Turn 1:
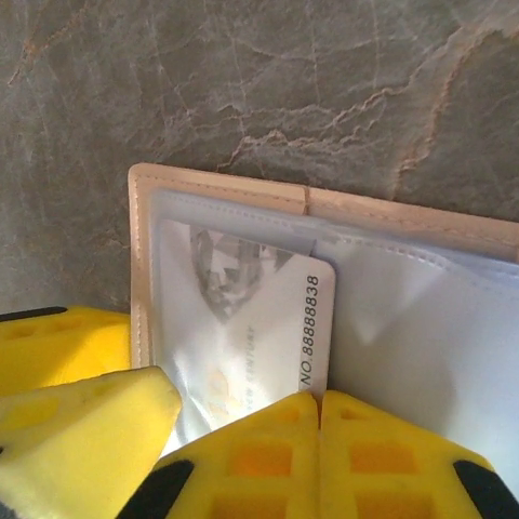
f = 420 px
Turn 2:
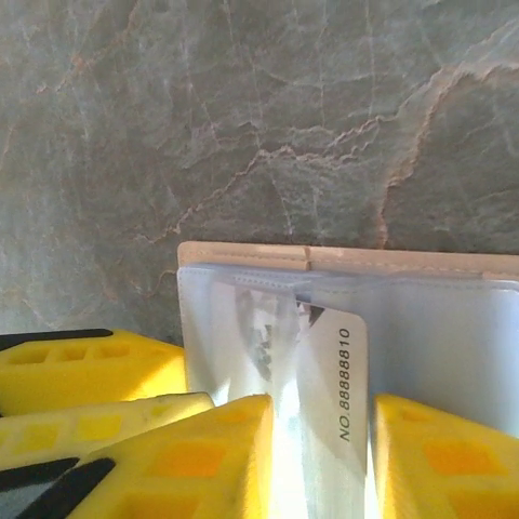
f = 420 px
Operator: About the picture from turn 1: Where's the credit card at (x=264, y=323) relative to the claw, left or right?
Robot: The side of the gripper that the credit card at (x=264, y=323) is on is the left.
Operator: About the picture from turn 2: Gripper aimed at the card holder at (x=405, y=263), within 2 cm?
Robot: no
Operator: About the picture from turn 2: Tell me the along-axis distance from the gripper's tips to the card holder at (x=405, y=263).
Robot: Along the tool axis, the card holder at (x=405, y=263) sits beyond the tool tip by 1.4 cm.
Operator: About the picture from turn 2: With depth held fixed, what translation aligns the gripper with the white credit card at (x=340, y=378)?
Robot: In the plane at right angles to the fingers, the tool must move to align with the white credit card at (x=340, y=378) by 0.3 cm right and 0.9 cm up.
